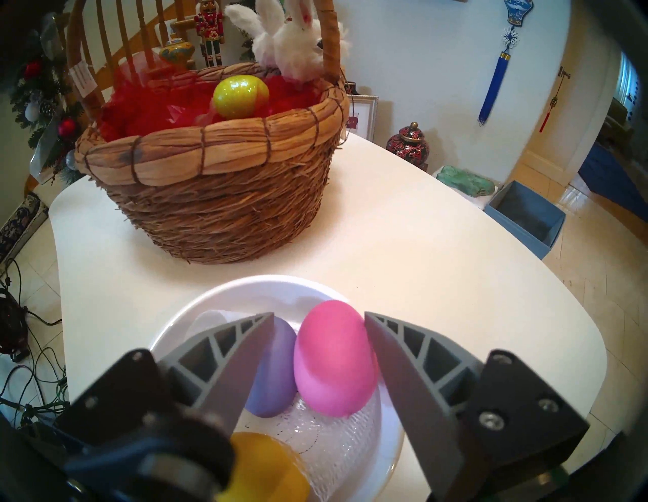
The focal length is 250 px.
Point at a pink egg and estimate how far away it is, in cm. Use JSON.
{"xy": [336, 377], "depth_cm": 10.2}
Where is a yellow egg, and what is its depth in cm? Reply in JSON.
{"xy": [239, 95], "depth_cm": 17.4}
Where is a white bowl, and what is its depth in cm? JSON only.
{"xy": [289, 297], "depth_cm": 15.9}
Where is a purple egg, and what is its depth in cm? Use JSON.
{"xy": [273, 391], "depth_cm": 11.7}
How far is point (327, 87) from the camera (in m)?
0.206
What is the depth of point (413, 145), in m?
1.125
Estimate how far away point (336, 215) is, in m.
0.275
